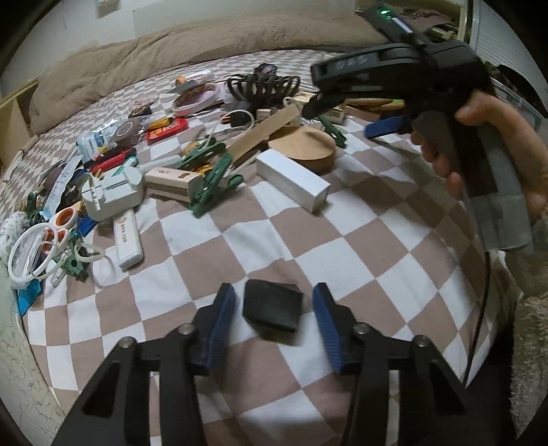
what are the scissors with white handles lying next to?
a green claw clip
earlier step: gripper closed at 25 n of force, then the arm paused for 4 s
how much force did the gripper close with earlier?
the gripper closed with 25 n of force.
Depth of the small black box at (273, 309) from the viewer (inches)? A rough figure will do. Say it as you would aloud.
four inches
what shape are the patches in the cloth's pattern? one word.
checks
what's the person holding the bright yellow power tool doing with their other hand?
the power tool is black, and no other hand is visible
